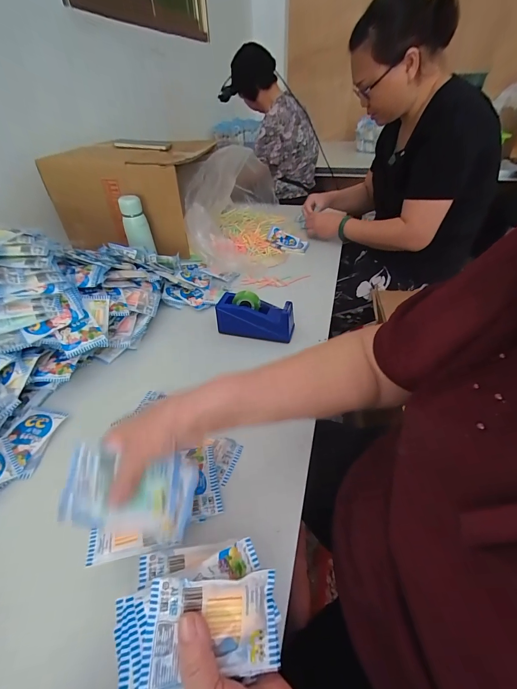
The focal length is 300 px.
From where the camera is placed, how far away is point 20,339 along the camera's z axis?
49.3cm

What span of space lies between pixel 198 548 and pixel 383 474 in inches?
8.11

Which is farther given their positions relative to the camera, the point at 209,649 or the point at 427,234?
the point at 427,234

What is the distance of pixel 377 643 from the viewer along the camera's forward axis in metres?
0.261

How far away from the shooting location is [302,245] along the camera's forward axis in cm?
93.2

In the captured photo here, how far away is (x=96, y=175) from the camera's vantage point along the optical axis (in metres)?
0.779

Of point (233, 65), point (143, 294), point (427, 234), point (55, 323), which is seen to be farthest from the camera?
point (233, 65)

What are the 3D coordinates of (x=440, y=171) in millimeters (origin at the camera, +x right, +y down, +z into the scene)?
(452, -430, 752)

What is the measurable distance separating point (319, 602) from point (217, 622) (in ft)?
2.438

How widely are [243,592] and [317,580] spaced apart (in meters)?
0.754

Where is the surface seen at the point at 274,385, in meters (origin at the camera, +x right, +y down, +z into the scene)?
(0.018, 0.048, 0.353)

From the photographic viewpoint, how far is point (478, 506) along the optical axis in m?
0.193

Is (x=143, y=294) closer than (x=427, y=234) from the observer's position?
Yes

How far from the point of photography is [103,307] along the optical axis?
563mm

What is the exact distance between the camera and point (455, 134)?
27.82 inches

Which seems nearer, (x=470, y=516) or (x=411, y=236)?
(x=470, y=516)

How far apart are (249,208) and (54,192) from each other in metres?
0.615

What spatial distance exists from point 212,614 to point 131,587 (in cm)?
22.3

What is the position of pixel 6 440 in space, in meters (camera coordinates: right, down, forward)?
(-0.352, 0.135, 0.424)

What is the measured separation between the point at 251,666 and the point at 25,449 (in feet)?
1.252

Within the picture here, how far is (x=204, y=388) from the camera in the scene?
0.325 metres

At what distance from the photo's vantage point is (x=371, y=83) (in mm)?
697

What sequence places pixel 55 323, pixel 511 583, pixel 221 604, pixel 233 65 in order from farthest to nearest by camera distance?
pixel 233 65 → pixel 55 323 → pixel 221 604 → pixel 511 583
